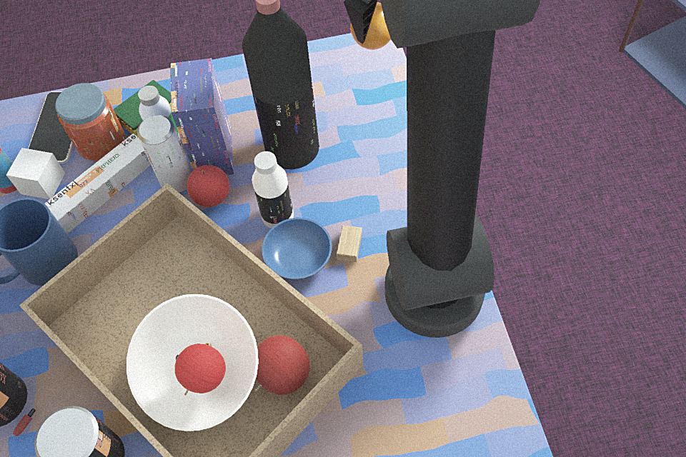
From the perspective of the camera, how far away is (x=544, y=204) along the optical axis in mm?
1954

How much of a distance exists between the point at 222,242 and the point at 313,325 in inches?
7.02

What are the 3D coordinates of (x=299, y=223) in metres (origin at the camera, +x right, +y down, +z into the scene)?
(-0.065, -0.008, 1.073)

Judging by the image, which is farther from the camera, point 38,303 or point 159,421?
point 38,303

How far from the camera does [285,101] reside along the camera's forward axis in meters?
1.010

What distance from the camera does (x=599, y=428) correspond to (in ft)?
5.388

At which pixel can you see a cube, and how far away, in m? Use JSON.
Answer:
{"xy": [36, 173], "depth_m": 1.099}

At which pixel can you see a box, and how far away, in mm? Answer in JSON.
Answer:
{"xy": [98, 183], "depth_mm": 1101}

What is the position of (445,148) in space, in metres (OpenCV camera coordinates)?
(0.103, -0.081, 0.726)

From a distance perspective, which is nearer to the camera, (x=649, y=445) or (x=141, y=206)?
(x=141, y=206)

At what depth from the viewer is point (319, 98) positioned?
4.010 ft

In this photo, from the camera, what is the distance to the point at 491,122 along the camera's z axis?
2107 mm

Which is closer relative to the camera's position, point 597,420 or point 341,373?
point 341,373

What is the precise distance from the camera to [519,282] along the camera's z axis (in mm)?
1838

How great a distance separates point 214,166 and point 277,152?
0.099 m

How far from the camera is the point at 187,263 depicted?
3.494 ft

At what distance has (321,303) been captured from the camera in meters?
1.026

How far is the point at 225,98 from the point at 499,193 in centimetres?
98.5

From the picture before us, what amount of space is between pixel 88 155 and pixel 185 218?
207 millimetres
